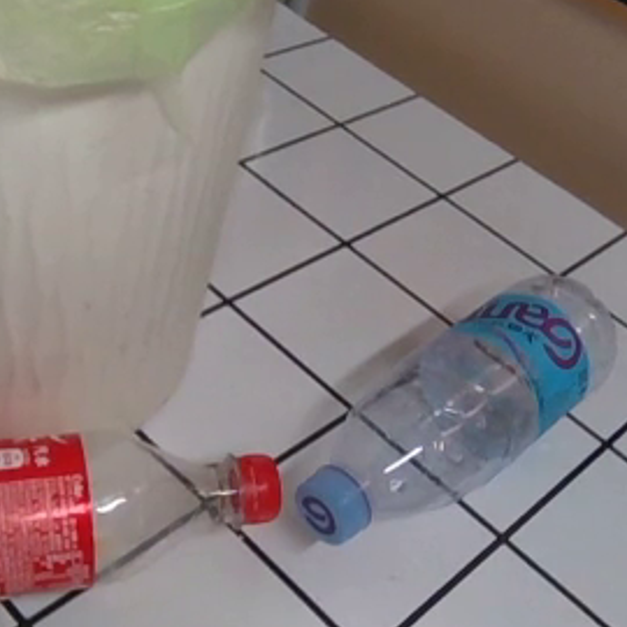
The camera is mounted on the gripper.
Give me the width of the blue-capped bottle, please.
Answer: 7.1 cm
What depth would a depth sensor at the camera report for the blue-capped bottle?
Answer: 42.2 cm
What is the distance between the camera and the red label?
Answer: 33.7 cm
